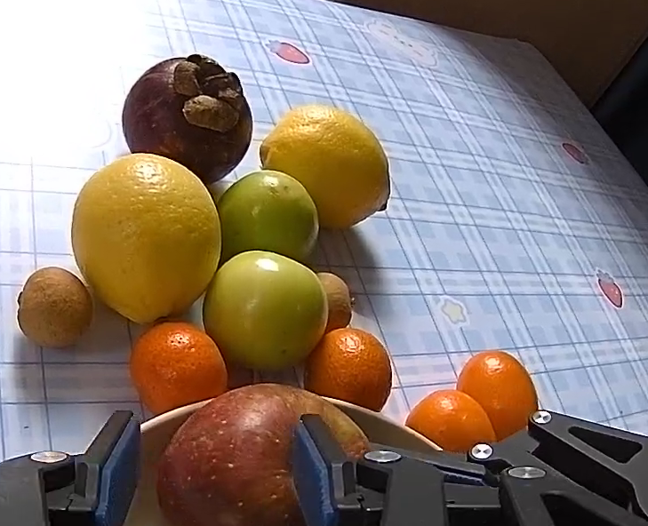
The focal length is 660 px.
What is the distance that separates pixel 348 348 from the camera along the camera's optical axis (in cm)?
24.8

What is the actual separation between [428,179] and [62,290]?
258 mm

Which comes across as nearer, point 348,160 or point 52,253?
point 52,253

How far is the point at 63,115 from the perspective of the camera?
304mm

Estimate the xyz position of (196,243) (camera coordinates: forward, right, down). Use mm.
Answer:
(230, -45, -7)

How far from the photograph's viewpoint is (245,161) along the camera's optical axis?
343 mm

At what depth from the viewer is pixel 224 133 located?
281 millimetres

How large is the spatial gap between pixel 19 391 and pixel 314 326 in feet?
0.357

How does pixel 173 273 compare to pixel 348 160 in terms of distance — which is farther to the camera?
pixel 348 160

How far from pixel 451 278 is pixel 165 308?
180 mm

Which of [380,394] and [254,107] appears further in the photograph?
[254,107]

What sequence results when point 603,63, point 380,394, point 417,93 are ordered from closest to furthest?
point 380,394, point 417,93, point 603,63

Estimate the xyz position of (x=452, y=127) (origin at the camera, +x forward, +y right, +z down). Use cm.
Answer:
(46.8, 9.5, -9.7)

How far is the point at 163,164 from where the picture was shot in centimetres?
23.5

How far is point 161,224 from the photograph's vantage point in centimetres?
22.1

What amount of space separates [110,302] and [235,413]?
80 mm

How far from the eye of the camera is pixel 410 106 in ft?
1.514

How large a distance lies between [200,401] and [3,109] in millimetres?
181

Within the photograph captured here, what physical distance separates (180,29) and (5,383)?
27.3 cm

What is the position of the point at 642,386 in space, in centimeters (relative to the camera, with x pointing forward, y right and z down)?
(38.5, 20.6, 7.6)

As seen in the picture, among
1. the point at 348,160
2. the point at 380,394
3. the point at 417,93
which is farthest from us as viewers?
the point at 417,93

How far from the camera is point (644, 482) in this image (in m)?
0.183

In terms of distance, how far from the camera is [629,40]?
0.677m
